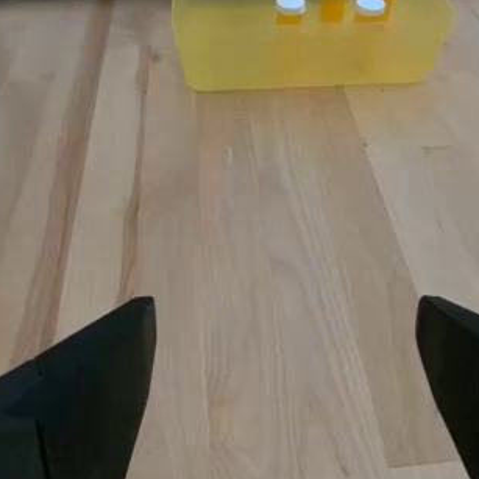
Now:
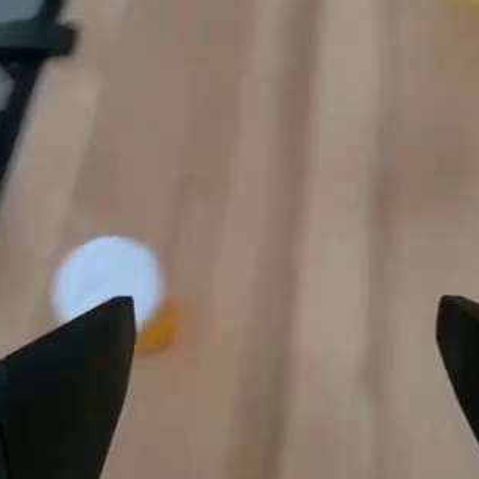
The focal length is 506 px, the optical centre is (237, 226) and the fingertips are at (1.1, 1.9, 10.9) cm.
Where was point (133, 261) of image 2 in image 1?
out of view
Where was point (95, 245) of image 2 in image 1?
out of view
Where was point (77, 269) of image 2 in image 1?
out of view
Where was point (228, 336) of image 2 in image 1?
[6, 326]
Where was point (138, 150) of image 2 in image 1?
out of view
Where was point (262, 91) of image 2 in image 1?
[47, 157]
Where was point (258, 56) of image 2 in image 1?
[45, 137]
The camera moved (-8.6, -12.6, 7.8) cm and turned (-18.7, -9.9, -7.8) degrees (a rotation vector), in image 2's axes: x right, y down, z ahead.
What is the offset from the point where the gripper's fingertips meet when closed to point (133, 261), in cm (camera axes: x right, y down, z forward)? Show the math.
Match in image 1: out of view, so can't triangulate
Estimated depth ≈ 21.5 cm
Right of the camera = (x - centre x) × depth / focal length = (133 - 237) × 21.5 / 506 = -4.4 cm
Down from the camera = (y - centre y) × depth / focal length = (261 - 226) × 21.5 / 506 = 1.5 cm
From the fingertips = (right, down, depth) - fingertips = (-4.4, 1.5, 21.5) - (1.1, 1.9, 10.9) = (-5.5, -0.4, 10.6) cm
Between the fingers? no
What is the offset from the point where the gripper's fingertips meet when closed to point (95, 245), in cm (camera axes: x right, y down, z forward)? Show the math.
Match in image 1: out of view, so can't triangulate
Estimated depth ≈ 21.9 cm
Right of the camera = (x - centre x) × depth / focal length = (95 - 237) × 21.9 / 506 = -6.1 cm
Down from the camera = (y - centre y) × depth / focal length = (245 - 226) × 21.9 / 506 = 0.8 cm
From the fingertips = (right, down, depth) - fingertips = (-6.1, 0.8, 21.9) - (1.1, 1.9, 10.9) = (-7.2, -1.1, 11.0) cm
Between the fingers? no
